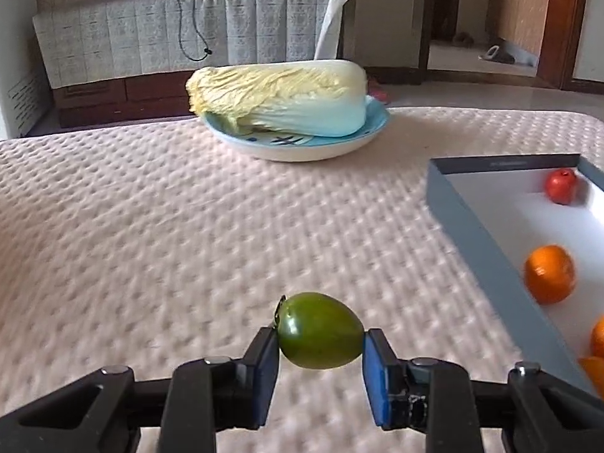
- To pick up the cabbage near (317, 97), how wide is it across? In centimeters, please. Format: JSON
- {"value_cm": 7.2}
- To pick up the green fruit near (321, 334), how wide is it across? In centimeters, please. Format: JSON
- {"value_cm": 2.9}
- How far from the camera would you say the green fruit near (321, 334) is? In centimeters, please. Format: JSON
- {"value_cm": 14.8}
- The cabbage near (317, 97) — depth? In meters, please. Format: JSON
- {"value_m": 0.461}
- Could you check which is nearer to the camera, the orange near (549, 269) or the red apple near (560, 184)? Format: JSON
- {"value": "orange"}
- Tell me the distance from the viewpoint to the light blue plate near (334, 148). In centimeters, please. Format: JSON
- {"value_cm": 44.3}
